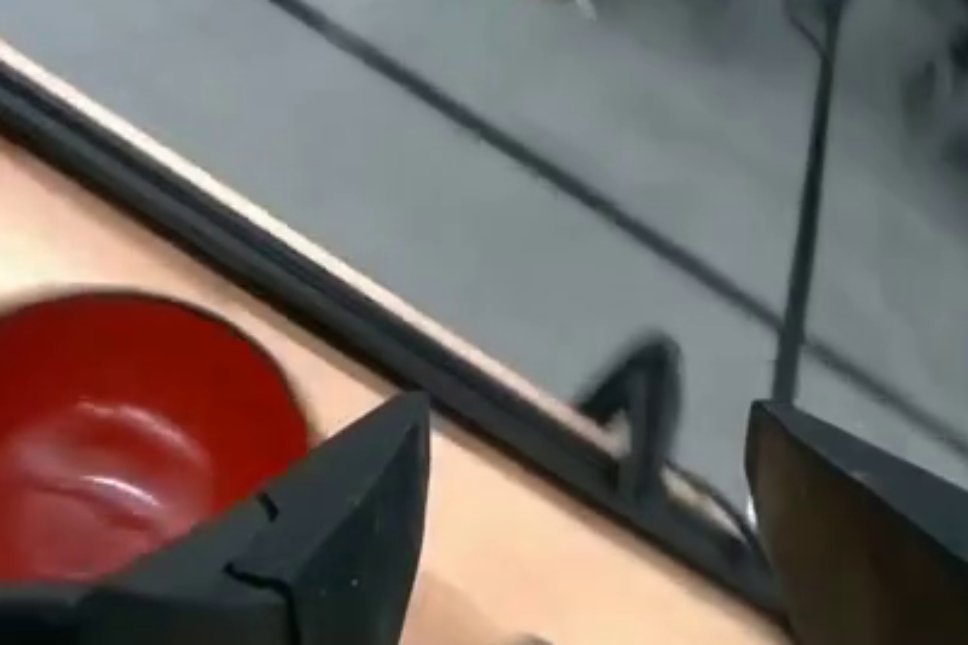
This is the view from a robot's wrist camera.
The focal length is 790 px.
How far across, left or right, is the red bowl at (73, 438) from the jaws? 0.148 m left to line up with the red bowl at (73, 438).
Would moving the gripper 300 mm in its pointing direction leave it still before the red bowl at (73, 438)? Nope.
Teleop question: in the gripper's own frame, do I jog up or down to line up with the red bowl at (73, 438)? For pointing at the red bowl at (73, 438), the required vertical shift in the end effector's frame is down.
